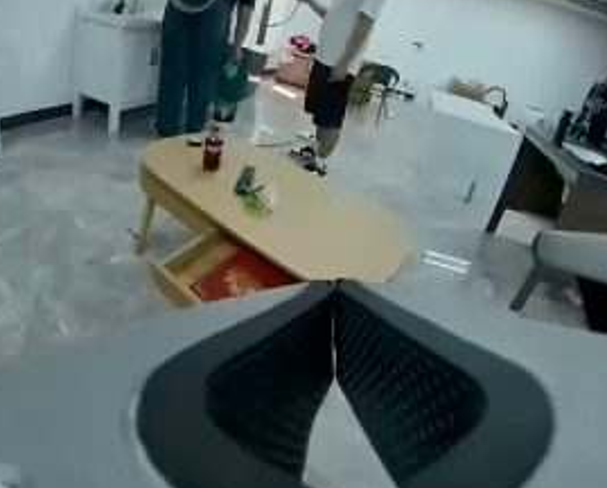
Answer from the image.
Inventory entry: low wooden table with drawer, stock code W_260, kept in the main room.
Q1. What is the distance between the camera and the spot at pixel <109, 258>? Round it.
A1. roughly 137 cm

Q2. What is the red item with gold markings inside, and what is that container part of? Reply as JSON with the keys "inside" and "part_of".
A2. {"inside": "open drawer", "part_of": "light wooden table"}

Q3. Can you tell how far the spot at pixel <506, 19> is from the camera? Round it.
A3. roughly 393 cm

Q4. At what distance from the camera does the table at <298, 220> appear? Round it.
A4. roughly 106 cm

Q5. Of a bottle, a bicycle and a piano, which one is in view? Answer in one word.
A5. Bottle

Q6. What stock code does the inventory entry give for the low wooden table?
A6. The stock code for the low wooden table is W_260.

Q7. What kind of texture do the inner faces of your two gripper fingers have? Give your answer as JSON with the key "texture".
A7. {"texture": "grid of small raised bumps"}

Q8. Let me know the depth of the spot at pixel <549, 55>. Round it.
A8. roughly 399 cm

